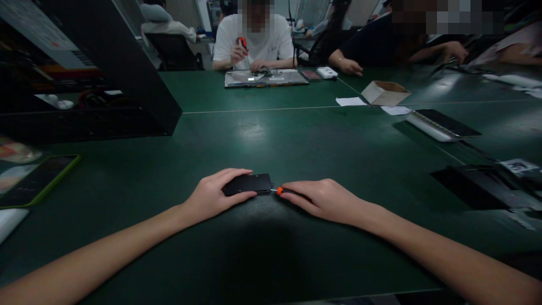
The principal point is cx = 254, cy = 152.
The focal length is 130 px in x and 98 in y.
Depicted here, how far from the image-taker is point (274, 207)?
0.261 meters

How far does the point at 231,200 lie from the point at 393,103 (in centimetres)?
77.8

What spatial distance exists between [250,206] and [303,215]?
101 millimetres

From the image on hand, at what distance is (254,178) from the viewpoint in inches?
10.13

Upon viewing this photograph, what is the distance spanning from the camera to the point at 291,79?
27.80 inches

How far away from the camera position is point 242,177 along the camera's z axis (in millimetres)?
258

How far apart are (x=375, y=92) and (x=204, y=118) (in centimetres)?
67.5

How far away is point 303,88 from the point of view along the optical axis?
2.093 feet

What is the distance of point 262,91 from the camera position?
61.6 centimetres

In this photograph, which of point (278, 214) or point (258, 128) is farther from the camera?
point (258, 128)

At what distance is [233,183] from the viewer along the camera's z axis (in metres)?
0.253

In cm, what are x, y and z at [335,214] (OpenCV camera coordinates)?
(12.4, 12.6, 20.2)

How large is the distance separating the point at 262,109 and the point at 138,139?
0.438 m

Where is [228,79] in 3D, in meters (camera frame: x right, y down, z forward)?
(-0.139, -0.516, 0.701)

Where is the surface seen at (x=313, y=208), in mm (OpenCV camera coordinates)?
(95, 120, 213)

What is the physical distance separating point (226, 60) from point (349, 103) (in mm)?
752

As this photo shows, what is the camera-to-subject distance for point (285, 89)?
2.047 feet

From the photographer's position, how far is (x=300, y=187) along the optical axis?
0.727ft

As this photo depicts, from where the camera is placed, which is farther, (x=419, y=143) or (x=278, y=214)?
(x=419, y=143)

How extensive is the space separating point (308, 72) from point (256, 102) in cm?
54.8
